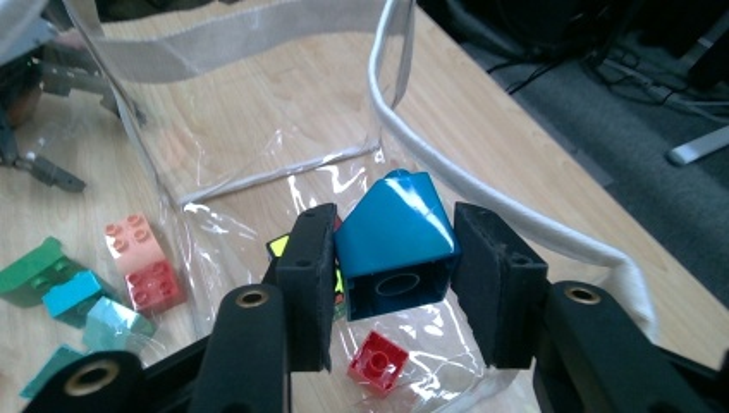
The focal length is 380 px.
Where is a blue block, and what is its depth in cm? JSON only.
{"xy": [398, 250], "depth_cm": 8.5}
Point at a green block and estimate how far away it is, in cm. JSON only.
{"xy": [43, 269], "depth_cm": 25.5}
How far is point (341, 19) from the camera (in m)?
0.244
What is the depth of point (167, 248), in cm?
30.5
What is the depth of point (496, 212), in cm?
9.8
